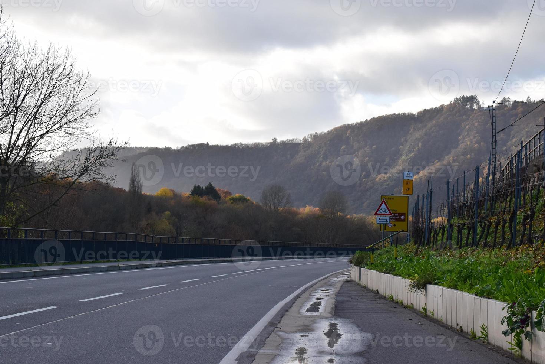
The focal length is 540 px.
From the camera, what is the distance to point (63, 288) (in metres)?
13.8

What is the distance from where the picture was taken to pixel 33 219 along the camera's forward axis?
3522 cm

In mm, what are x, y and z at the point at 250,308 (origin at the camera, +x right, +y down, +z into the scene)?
(-449, 2612, 11234)

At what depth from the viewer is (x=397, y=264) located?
1483 centimetres

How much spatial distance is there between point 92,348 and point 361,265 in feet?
51.3

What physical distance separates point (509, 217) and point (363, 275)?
214 inches

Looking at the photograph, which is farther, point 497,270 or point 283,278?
point 283,278

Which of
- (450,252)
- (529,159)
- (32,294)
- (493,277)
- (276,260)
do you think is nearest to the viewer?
(493,277)

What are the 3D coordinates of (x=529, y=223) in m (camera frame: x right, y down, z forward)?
(6.39, 1.03, 13.47)

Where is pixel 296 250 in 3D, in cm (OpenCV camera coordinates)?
(252, 732, 5809)

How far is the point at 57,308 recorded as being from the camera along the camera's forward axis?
9.88m

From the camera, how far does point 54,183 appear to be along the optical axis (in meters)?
28.0

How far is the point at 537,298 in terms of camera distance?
608 centimetres

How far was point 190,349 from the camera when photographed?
22.0 ft

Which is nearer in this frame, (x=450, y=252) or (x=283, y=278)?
(x=450, y=252)

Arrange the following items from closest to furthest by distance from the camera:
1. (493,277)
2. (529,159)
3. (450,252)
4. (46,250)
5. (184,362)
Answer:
(184,362) < (493,277) < (450,252) < (46,250) < (529,159)

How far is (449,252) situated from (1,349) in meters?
14.2

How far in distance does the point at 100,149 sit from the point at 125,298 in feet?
56.2

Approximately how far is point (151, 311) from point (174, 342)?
3.13 meters

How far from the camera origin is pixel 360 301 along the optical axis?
13.6 meters

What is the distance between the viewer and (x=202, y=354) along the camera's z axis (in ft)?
21.2

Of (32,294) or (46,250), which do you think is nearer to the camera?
(32,294)

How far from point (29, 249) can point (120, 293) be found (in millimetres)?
8868
